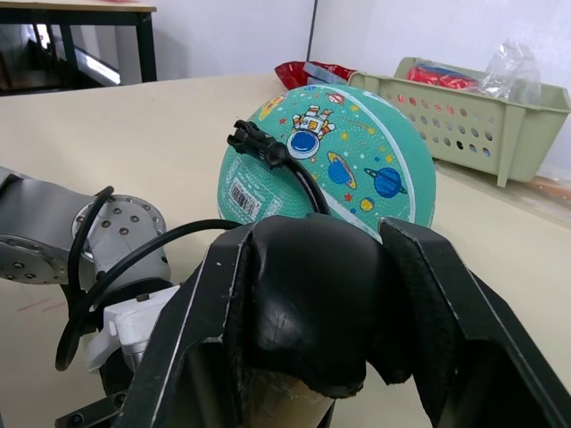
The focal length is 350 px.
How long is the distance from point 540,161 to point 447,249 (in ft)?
1.681

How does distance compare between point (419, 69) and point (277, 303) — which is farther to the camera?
point (419, 69)

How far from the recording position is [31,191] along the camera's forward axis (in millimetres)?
213

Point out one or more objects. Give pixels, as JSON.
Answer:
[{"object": "needle", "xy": [254, 140]}]

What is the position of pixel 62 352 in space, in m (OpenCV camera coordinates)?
(-0.122, 0.078, 0.187)

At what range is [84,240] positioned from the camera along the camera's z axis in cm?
20.3

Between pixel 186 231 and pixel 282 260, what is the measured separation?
14.1 cm

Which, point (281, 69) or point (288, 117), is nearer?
point (288, 117)

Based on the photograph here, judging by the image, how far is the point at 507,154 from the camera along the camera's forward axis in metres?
0.476

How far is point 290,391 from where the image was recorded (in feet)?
0.241

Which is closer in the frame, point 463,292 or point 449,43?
point 463,292

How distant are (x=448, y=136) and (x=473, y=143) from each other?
0.115 ft

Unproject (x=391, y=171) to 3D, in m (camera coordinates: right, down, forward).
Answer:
(0.068, -0.025, 0.227)

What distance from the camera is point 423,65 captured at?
0.687m

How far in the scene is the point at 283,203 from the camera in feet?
0.708

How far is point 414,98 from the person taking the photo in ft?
1.709

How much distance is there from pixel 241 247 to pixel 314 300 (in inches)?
0.77

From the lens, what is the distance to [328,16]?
0.955 metres
